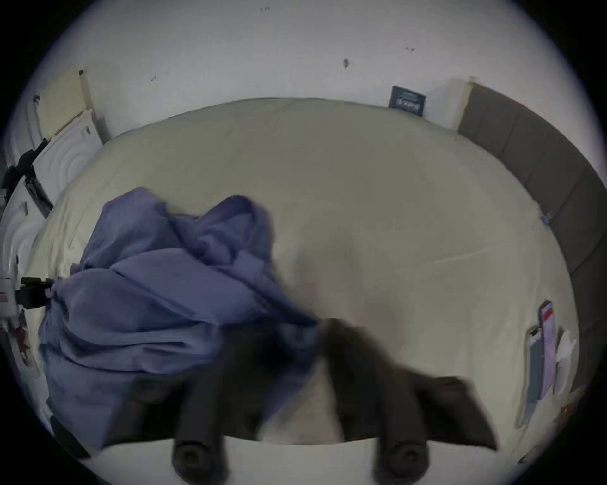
From this vantage point, how far off is pixel [348, 274]?
=> 135 mm
At what distance from the camera does pixel [313, 169] appear?
=> 216 mm
Depth reading at pixel [402, 332]?
=> 109 mm
